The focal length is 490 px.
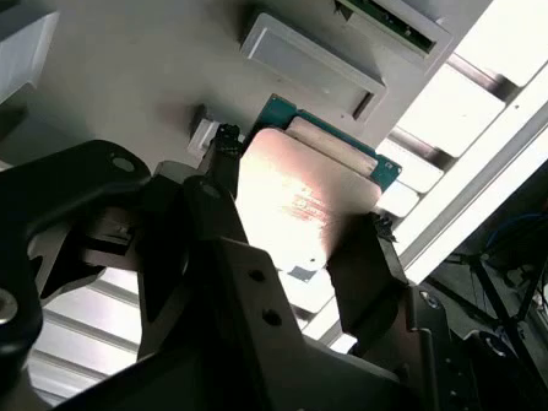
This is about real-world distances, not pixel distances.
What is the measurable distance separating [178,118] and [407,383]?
156mm

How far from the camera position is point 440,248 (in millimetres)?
261

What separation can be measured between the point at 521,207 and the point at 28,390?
136.0 centimetres

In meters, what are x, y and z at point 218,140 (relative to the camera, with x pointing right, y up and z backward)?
(-0.015, 0.018, -0.137)

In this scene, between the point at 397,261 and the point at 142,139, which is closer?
the point at 397,261

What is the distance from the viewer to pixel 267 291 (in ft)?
0.275

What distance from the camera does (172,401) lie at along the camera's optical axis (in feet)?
0.214

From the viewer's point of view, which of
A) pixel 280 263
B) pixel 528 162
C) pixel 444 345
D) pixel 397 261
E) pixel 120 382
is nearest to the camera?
pixel 120 382

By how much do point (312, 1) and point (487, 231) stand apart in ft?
4.044

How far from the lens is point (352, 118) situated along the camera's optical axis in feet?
0.685

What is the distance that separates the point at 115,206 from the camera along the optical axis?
102mm

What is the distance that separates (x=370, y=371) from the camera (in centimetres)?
8.8

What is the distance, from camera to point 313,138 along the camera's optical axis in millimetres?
136

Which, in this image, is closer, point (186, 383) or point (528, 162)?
point (186, 383)

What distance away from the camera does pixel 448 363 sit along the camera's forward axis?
0.092m

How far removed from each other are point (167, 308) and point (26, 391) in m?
0.036

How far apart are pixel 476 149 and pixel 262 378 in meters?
0.196

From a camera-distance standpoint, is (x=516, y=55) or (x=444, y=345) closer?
(x=444, y=345)

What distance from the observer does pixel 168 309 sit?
0.097 m

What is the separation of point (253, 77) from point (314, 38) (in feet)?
0.095

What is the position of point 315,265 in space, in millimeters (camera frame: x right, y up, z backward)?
(13, -20, -158)

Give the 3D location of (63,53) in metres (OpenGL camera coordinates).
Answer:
(-0.086, 0.062, -0.197)

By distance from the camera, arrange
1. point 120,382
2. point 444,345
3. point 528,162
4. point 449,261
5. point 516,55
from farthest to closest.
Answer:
point 449,261
point 528,162
point 516,55
point 444,345
point 120,382
